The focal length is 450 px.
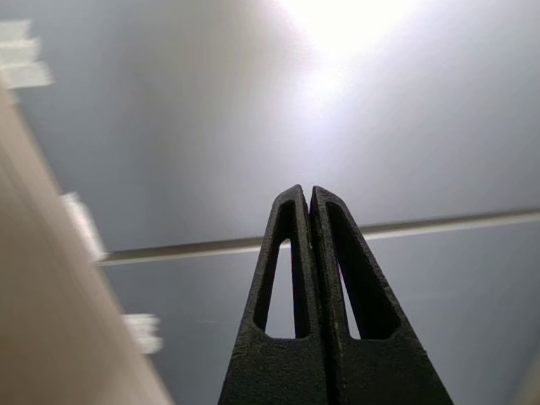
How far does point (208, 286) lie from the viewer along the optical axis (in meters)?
0.563

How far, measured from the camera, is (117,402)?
2.995 feet

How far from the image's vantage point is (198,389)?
28.23 inches

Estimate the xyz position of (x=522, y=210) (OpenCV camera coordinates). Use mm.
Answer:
(282, 9, 504)

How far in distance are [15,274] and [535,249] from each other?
0.708 metres

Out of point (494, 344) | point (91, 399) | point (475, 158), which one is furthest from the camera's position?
point (91, 399)

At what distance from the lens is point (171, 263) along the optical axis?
53.7 cm

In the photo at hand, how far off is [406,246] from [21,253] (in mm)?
523

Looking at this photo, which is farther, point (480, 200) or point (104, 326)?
point (104, 326)

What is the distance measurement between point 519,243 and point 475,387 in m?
0.326

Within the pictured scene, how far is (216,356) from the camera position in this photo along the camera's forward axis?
654mm

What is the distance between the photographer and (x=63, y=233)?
61.3 centimetres

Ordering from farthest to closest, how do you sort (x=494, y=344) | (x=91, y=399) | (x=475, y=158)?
(x=91, y=399) → (x=494, y=344) → (x=475, y=158)

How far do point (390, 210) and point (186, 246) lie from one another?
238 millimetres

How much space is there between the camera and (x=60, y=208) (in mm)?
586

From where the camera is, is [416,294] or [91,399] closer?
[416,294]

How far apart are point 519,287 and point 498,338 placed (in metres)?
0.113

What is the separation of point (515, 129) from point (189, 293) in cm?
40.8

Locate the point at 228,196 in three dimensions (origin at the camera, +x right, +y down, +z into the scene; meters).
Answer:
(-0.044, -0.006, 0.481)

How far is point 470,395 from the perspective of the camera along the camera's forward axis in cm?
75.0

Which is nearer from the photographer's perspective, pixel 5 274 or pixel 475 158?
pixel 475 158

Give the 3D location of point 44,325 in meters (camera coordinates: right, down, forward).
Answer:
(-0.375, 0.204, 0.744)

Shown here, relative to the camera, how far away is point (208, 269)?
54.3 cm
